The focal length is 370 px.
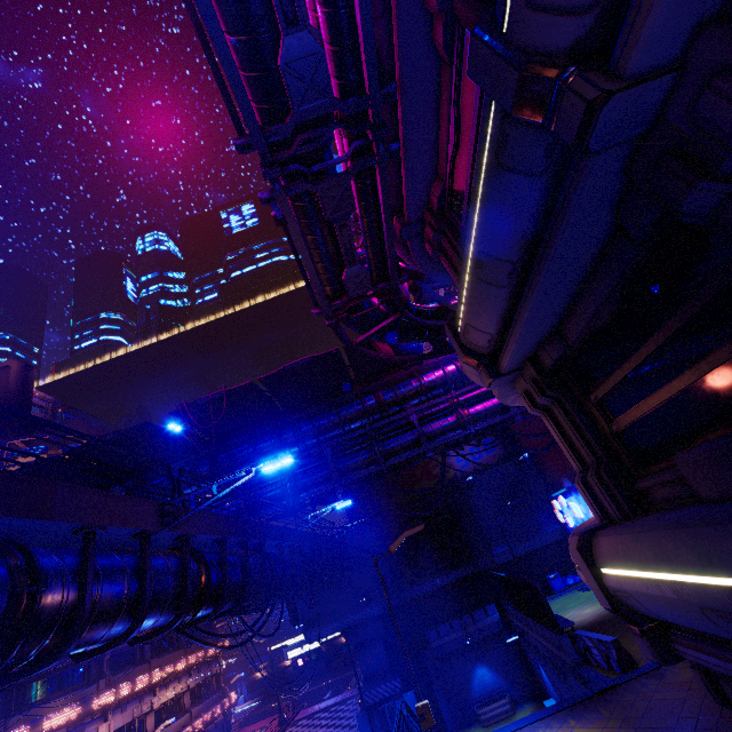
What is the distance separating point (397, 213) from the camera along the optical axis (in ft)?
31.8

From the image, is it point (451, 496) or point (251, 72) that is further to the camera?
point (451, 496)

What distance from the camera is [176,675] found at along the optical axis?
105 feet

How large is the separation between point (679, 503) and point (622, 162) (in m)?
4.37

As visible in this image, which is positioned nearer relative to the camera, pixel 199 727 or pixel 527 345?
pixel 527 345

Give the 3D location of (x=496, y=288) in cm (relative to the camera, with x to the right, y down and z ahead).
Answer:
(204, -120, 570)

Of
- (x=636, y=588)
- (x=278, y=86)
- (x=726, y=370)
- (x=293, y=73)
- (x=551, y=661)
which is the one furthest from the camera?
(x=551, y=661)

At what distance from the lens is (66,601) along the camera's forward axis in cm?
599

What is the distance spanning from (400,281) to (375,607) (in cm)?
2475

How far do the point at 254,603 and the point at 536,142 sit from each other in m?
15.1

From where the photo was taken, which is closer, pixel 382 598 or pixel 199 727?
pixel 382 598

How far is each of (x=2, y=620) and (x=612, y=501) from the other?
908 cm

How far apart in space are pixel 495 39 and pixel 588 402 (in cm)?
529

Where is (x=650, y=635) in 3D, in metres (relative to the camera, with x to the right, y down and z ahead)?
(4.00, 3.79, 5.16)

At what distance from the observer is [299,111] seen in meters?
6.22

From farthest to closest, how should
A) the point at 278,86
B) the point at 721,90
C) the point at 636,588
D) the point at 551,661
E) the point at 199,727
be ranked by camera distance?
the point at 199,727, the point at 551,661, the point at 278,86, the point at 636,588, the point at 721,90

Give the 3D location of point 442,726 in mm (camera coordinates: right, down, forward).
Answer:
(4955, 23508, 23844)

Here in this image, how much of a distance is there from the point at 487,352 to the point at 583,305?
225cm

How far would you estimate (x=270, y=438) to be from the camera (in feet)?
68.0

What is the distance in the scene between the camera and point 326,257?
32.1ft

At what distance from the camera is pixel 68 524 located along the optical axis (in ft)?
20.4

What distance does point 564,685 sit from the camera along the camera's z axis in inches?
639

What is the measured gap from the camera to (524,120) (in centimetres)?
346
